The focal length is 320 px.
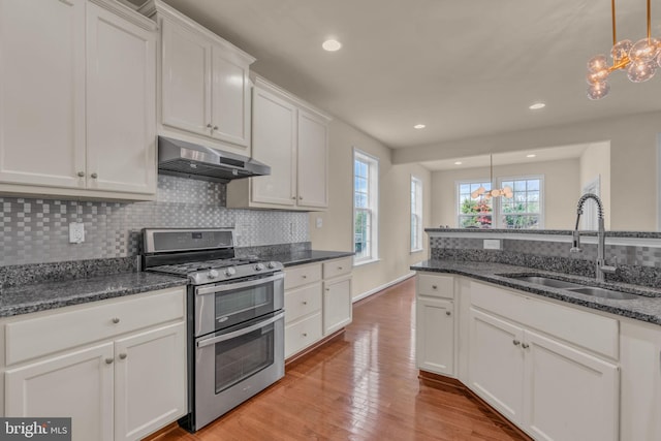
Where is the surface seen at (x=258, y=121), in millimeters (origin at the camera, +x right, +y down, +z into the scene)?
(-620, -856, 2730)

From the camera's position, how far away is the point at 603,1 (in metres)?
2.11

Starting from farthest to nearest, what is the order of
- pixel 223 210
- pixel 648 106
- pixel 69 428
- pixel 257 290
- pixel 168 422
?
1. pixel 648 106
2. pixel 223 210
3. pixel 257 290
4. pixel 168 422
5. pixel 69 428

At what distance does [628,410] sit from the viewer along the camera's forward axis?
1288 mm

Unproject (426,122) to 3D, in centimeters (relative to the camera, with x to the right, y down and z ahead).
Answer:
(139, -143, 461)

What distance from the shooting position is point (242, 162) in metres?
2.34

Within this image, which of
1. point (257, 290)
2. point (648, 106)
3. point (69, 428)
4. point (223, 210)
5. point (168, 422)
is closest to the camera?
point (69, 428)

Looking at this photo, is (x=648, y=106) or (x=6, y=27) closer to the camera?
(x=6, y=27)

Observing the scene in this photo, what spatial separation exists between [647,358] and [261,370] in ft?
6.95

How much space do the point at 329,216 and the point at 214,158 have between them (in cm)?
233

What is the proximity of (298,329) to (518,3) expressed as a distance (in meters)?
2.95

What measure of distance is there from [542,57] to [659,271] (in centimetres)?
207

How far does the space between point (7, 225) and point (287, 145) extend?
203 centimetres

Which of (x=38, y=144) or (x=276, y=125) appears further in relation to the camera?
(x=276, y=125)

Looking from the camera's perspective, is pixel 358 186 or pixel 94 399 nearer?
pixel 94 399

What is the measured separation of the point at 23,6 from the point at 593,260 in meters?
3.37

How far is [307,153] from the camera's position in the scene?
3.31m

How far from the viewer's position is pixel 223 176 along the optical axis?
259cm

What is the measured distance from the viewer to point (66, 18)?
1599 mm

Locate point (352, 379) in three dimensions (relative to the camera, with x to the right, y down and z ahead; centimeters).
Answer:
(18, 127, 253)

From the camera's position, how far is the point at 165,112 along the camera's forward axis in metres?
2.02

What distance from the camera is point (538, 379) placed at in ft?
5.44

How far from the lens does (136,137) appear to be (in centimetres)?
189
